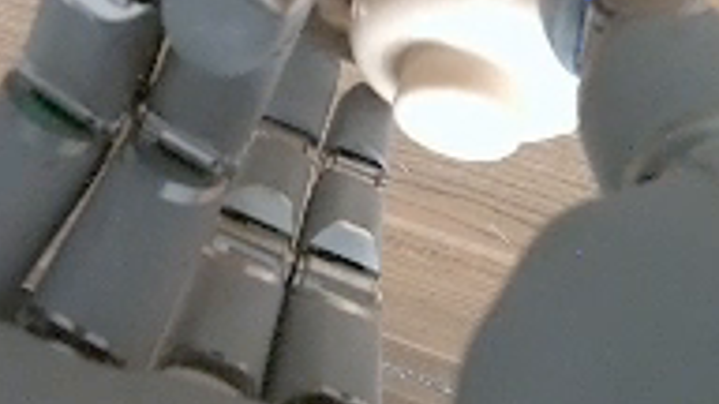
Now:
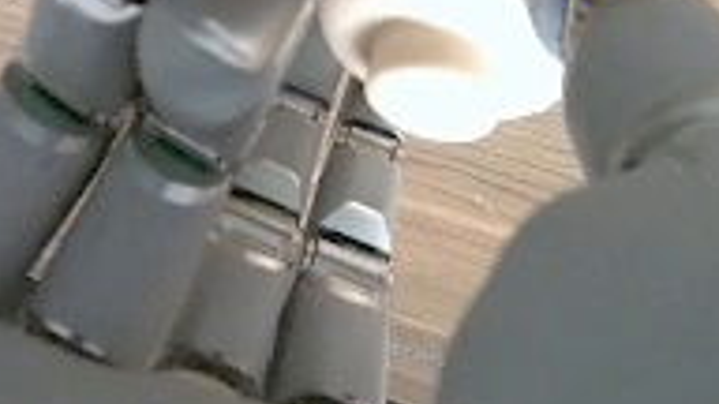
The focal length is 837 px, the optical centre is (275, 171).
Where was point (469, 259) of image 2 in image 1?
[476, 285]
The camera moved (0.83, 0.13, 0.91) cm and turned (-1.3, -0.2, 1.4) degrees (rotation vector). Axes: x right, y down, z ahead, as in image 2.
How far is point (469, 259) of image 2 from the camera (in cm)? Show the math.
In image 1: (476, 285)
Lens distortion: small, but non-square pixels can throw off triangulation
Estimated depth ≈ 30.0 cm
